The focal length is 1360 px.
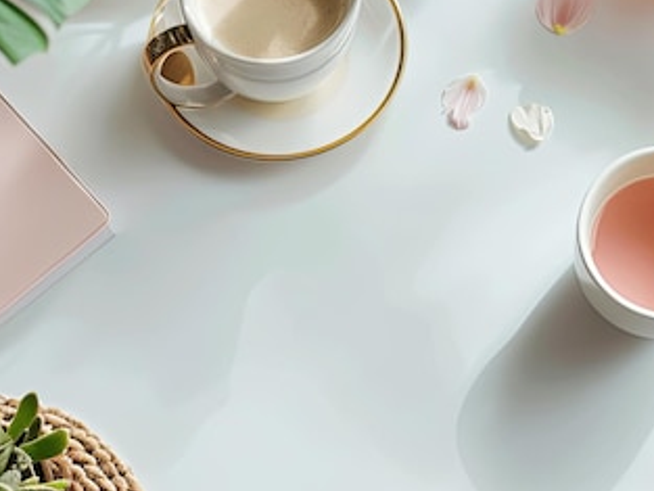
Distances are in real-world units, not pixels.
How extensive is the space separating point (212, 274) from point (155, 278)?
4 cm

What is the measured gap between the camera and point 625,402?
3.04 feet

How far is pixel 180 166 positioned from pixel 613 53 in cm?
33

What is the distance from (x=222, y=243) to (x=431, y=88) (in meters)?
0.19

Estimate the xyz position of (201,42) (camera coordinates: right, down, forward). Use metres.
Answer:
(-0.08, -0.13, 0.88)

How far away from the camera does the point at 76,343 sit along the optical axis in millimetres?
938

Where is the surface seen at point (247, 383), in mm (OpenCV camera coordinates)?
(-54, 93, 930)

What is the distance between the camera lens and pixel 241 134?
0.95m

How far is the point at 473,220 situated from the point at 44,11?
1.48 ft

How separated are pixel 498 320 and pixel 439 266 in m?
0.06

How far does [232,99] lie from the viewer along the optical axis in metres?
0.96

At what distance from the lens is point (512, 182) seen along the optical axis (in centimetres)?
97

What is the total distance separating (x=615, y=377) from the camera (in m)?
0.93

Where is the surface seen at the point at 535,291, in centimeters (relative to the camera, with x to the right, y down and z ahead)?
(15, 3, 95)

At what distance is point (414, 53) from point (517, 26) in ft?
0.26

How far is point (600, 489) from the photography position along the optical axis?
911 millimetres

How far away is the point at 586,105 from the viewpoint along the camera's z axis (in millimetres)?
977

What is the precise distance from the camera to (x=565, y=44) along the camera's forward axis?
3.25ft
